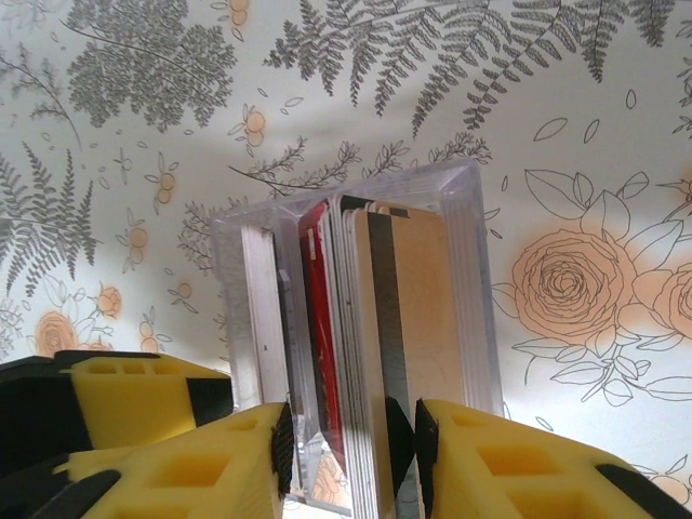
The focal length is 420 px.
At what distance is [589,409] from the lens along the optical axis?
15.3 cm

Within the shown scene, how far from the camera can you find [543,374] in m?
0.16

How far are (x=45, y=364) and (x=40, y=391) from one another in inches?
0.51

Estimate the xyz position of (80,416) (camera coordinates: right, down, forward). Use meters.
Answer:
(-0.098, 0.057, 0.152)

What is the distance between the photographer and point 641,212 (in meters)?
0.14

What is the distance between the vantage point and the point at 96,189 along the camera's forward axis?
245 mm

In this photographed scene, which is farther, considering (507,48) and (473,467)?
(507,48)

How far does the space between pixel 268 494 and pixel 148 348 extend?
192mm

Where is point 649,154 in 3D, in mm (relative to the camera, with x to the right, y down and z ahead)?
(103, -36, 143)

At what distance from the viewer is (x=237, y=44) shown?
8.03 inches

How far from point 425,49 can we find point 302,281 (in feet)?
0.36

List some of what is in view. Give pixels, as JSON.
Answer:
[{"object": "box", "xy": [475, 280]}]

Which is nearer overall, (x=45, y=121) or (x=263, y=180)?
(x=263, y=180)

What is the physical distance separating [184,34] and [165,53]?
0.048 ft

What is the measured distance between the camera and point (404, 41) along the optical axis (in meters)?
0.17

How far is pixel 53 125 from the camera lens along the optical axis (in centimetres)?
25.7

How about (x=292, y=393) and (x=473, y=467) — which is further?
(x=292, y=393)

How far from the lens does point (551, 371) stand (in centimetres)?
15.7
